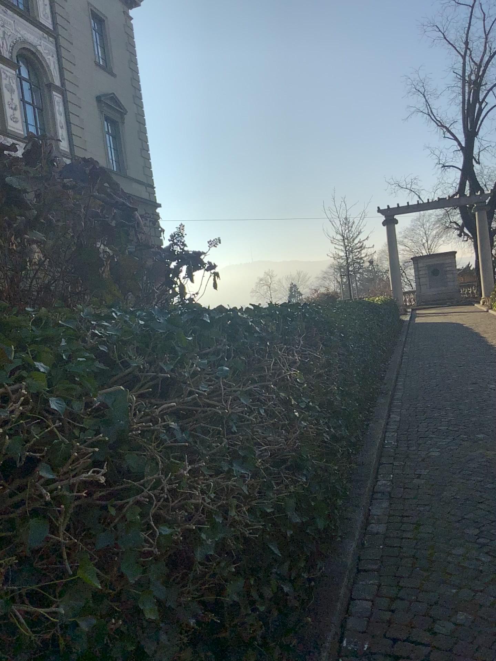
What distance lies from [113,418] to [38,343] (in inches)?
10.4

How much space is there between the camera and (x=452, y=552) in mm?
3135

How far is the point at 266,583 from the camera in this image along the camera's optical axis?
1.90m

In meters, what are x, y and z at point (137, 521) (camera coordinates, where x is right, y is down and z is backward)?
(-0.27, 0.49, -1.35)

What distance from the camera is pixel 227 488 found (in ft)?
6.12

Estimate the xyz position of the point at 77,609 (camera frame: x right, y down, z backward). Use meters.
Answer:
(-0.32, 0.55, -1.05)

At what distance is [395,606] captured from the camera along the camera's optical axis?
2693 mm

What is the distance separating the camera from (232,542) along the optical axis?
163 centimetres

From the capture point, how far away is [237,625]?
1706 millimetres

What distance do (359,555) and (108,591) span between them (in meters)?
2.40

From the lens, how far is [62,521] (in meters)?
1.10

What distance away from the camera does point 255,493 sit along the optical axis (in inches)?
82.8

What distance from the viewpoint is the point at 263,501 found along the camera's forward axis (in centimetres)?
211

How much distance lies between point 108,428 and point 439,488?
3364mm

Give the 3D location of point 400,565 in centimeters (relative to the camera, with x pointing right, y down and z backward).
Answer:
(86, 135, -306)
